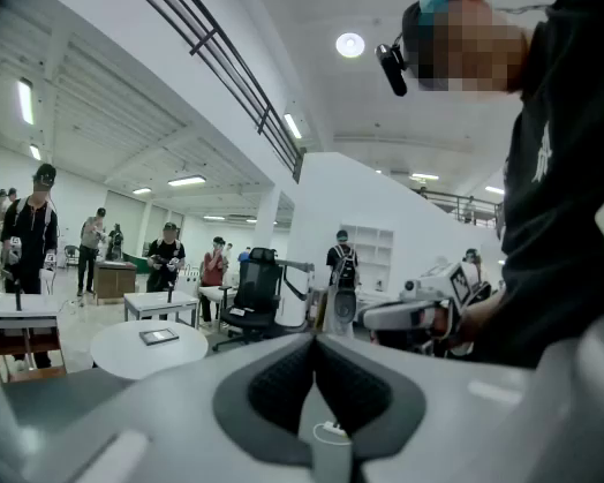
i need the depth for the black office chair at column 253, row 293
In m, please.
2.08 metres
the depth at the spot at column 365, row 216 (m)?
3.25 metres
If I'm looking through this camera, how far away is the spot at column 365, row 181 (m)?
3.45 metres
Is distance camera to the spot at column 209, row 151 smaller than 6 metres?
yes
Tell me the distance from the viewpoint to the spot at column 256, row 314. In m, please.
1.88 metres
